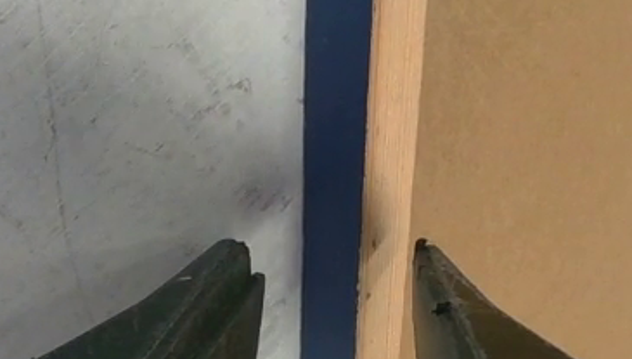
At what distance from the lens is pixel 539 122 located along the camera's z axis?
0.20 metres

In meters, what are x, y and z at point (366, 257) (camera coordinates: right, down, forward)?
(0.011, 0.016, 0.159)

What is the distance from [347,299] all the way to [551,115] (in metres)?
0.09

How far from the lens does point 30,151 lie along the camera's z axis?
0.403 ft

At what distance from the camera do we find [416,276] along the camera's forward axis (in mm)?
130

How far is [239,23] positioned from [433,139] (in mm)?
58

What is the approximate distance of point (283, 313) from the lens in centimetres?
17.4

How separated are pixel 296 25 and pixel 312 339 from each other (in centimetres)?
7.4

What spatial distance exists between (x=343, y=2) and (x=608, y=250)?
6.59 inches

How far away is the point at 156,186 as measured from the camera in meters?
0.14

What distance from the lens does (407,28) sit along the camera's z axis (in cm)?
14.2

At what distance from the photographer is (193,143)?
14.2 cm

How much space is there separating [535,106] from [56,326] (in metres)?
0.13

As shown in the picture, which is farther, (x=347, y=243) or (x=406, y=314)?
(x=406, y=314)

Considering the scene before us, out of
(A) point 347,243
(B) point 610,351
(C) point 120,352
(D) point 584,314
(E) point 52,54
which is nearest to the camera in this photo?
(C) point 120,352

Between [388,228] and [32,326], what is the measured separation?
71 millimetres

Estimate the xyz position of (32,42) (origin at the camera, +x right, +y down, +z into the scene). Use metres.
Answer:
(-0.043, -0.021, 0.117)

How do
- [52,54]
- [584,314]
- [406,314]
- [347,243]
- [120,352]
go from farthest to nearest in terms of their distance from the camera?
[584,314], [406,314], [347,243], [52,54], [120,352]

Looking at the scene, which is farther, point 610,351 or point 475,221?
point 610,351

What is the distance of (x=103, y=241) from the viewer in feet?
0.45

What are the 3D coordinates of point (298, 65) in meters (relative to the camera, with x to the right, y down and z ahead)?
(-0.003, -0.023, 0.153)

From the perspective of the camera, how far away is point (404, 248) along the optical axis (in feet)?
0.53

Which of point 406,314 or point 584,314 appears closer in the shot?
point 406,314
